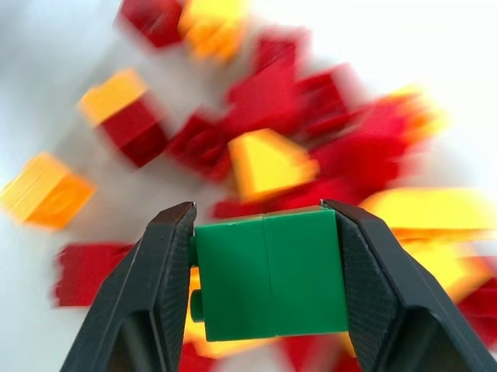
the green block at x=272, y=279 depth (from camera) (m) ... 0.084
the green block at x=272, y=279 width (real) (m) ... 0.039
